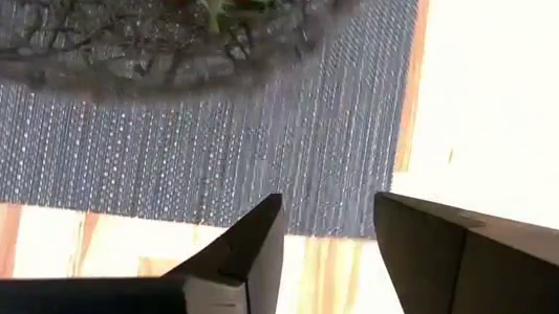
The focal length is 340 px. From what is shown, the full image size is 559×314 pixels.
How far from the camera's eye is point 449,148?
1.003ft

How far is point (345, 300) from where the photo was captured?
0.981 feet

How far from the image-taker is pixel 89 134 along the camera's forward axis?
265 millimetres

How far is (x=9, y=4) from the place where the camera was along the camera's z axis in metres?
0.259

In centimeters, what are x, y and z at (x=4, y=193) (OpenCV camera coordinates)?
(-20.4, 2.7, 26.2)

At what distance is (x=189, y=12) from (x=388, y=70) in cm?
17.5

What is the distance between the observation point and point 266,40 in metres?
0.279

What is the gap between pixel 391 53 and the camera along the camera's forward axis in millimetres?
295

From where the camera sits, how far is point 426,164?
30.3cm

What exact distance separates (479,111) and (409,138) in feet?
0.252

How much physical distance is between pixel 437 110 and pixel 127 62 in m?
0.267

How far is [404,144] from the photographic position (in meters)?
0.300

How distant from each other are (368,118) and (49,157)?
25.6 centimetres

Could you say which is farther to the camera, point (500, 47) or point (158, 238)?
point (500, 47)

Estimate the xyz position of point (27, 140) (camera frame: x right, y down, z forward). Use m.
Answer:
(-0.188, -0.012, 0.262)

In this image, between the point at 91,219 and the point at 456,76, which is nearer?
the point at 91,219

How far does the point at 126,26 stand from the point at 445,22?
27.4 centimetres

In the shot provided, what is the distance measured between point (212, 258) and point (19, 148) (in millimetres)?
268

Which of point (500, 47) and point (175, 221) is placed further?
point (500, 47)

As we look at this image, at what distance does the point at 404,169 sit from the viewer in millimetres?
300

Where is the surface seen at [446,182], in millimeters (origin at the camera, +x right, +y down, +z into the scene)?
(155, 24, 307)
